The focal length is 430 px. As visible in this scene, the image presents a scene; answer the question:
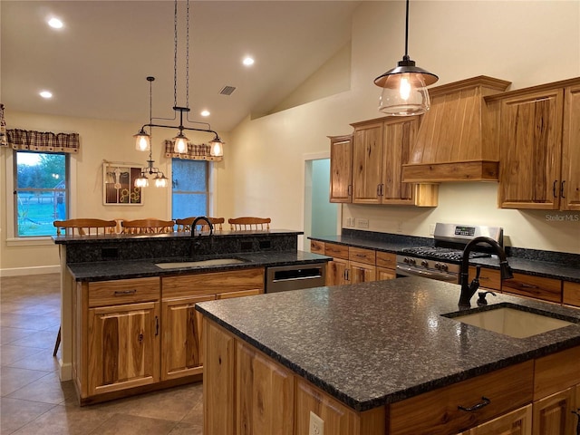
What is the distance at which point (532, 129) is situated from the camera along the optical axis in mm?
3238

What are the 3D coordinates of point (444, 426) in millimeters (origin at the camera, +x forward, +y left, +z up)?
(1186, -430, -581)

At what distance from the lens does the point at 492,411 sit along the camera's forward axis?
130 centimetres

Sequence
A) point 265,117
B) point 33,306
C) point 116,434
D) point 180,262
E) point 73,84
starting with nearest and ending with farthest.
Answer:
point 116,434 → point 180,262 → point 33,306 → point 73,84 → point 265,117

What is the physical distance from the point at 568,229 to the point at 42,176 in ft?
24.5

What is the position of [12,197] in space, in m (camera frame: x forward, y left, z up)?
(6.86, 4.47, 0.33)

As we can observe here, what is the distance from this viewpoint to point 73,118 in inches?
283

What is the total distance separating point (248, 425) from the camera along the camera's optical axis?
1.54 m

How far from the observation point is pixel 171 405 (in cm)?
279

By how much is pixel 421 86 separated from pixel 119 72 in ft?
17.1

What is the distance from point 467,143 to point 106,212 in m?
6.13

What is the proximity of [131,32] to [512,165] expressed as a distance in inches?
176

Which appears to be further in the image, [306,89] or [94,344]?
[306,89]

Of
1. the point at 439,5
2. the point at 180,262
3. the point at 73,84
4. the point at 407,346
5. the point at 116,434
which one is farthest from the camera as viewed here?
the point at 73,84

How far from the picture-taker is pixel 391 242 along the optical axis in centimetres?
490

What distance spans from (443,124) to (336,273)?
77.5 inches

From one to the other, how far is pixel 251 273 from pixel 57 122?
5661 mm

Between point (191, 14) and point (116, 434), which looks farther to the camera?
point (191, 14)

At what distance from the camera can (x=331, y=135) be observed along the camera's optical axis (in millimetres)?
5777

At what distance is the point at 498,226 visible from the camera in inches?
150

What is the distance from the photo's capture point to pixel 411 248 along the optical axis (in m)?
4.08

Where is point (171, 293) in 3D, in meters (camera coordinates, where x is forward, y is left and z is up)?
(2.88, 0.80, -0.51)

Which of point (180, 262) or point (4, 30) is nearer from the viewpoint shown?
point (180, 262)
